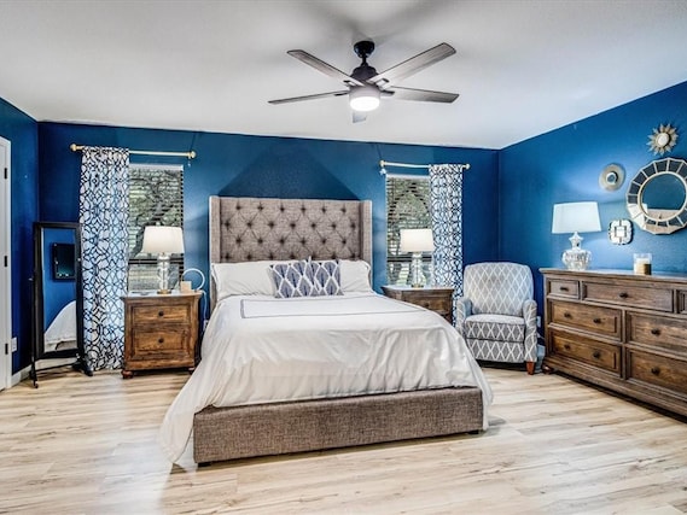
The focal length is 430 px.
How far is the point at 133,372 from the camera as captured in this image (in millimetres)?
3746

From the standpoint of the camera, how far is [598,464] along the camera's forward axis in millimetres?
2294

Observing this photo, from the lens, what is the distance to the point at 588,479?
2.15 meters

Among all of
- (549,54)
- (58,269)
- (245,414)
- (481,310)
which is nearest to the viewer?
(245,414)

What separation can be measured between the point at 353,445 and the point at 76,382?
8.60ft

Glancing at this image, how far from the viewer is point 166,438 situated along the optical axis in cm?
215

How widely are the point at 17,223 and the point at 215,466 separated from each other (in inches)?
115

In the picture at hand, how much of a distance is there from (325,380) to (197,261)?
2.60m

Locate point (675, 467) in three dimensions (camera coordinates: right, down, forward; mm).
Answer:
(1714, 1087, 2278)

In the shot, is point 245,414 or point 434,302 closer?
point 245,414

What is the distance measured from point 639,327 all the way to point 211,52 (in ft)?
11.4

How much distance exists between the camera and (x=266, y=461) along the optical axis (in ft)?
7.43

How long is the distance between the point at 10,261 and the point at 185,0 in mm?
2726

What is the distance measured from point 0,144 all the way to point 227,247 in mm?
2029

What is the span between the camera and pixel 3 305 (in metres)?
3.36

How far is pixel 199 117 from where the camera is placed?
3939mm

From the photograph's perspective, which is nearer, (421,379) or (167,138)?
(421,379)

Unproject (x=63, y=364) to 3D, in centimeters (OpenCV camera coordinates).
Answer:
(-269, 103, 400)

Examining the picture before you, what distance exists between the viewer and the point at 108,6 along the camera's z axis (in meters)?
2.11

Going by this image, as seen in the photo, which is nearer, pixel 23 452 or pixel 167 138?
pixel 23 452

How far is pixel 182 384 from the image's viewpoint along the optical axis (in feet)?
11.7

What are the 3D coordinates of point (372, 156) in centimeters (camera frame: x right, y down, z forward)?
(33, -117, 493)

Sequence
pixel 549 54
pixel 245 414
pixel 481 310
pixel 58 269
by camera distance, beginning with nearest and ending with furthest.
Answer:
pixel 245 414 < pixel 549 54 < pixel 58 269 < pixel 481 310
